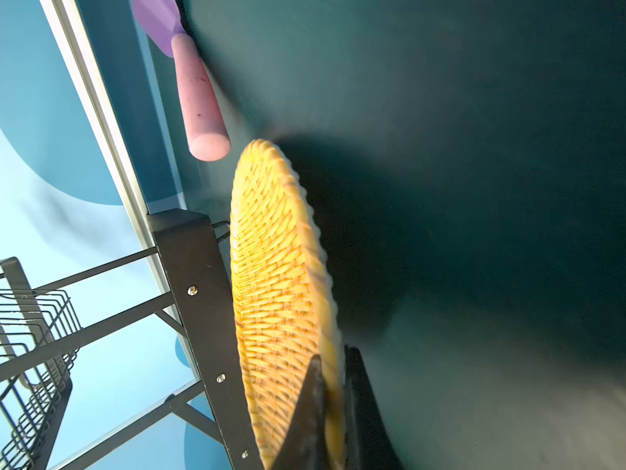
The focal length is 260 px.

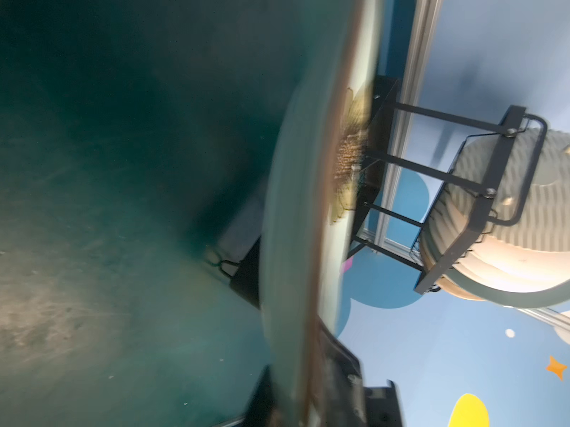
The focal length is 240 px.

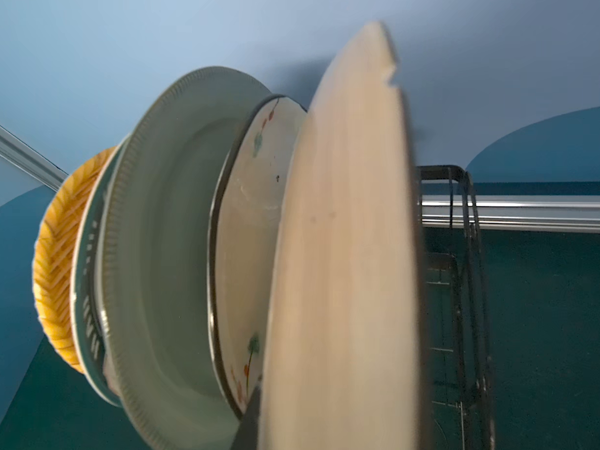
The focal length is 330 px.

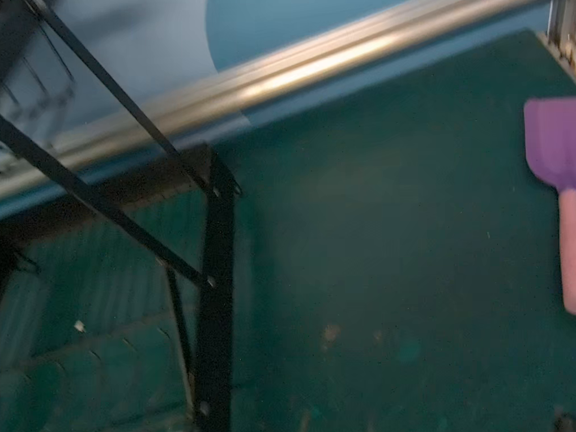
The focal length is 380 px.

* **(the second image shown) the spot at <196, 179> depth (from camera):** 0.23 m
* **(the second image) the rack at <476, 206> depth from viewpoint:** 0.26 m
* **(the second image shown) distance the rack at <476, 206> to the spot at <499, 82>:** 0.28 m
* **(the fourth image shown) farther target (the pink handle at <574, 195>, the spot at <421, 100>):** the spot at <421, 100>
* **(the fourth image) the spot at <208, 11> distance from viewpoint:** 0.43 m
